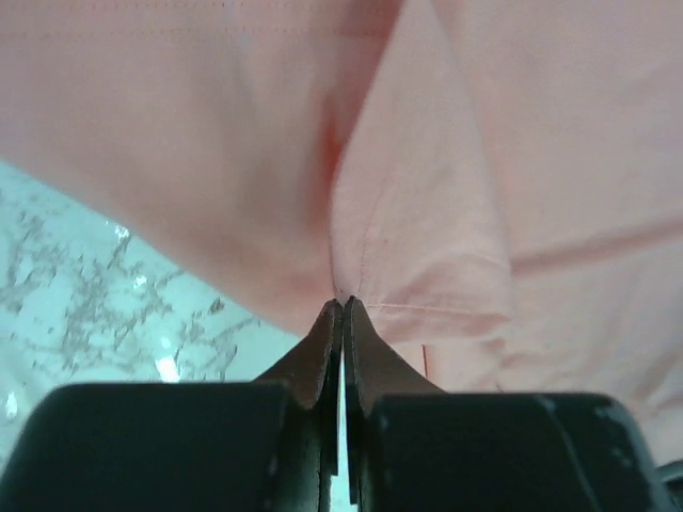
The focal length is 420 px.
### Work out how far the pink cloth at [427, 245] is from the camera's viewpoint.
0.188 metres

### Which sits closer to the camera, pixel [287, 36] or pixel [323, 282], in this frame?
pixel [287, 36]

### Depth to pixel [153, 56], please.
0.130 metres

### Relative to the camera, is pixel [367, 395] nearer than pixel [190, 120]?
yes

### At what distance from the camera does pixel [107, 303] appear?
0.166 metres

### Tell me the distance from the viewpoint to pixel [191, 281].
0.172 metres

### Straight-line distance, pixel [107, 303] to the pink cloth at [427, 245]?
0.136 metres

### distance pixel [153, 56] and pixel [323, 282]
0.109 metres

